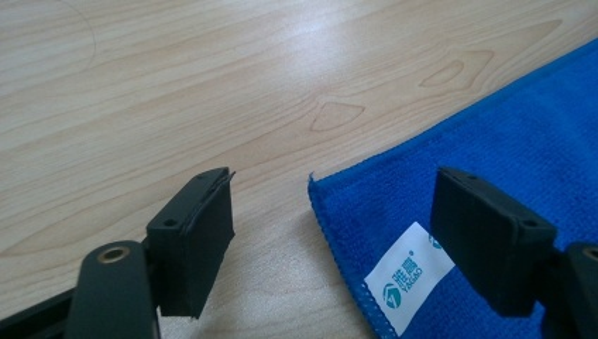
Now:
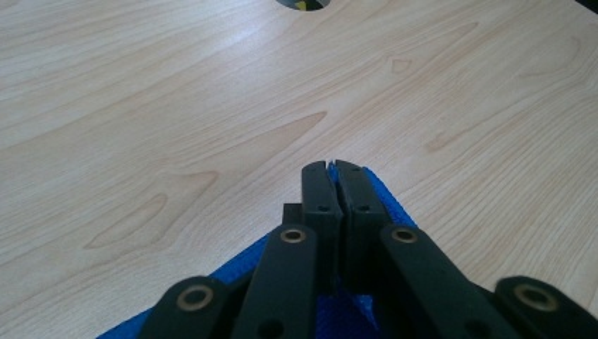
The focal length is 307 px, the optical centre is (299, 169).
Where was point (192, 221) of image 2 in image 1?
[487, 79]
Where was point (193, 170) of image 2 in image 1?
[473, 49]
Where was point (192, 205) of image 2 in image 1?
[483, 70]
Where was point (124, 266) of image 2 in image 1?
[451, 100]
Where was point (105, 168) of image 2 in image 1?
[409, 42]
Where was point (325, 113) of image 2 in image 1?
[561, 21]
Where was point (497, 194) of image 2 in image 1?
out of view
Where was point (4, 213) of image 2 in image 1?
[356, 61]
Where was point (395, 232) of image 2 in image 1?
on the gripper
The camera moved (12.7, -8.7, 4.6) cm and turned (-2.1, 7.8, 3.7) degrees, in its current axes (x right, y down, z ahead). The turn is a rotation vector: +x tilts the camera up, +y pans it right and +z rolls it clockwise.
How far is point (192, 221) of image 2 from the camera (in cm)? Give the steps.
Same point in image 1: (487, 79)
Lens distortion: small
With the camera's turn undone = (487, 79) rotated by (2.1, -7.8, -3.7) degrees = (429, 63)
Parallax in x = 429 - 192 = 237 px
Pixels from centre = 429 - 299 = 130 px
Depth = (focal length × move right - pixels from centre × move ahead) / parallax = (307 × 12.7 - 130 × 4.6) / 237 = (3898.9 - 598) / 237 = 3300.9 / 237 = 13.9 cm
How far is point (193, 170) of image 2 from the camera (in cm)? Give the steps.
Same point in image 1: (473, 49)
Lens distortion: small
With the camera's turn undone = (473, 49) rotated by (2.1, -7.8, -3.7) degrees = (416, 35)
Parallax in x = 416 - 193 = 223 px
Pixels from centre = 416 - 299 = 117 px
Depth = (focal length × move right - pixels from centre × move ahead) / parallax = (307 × 12.7 - 117 × 4.6) / 223 = (3898.9 - 538.2) / 223 = 3360.7 / 223 = 15.1 cm
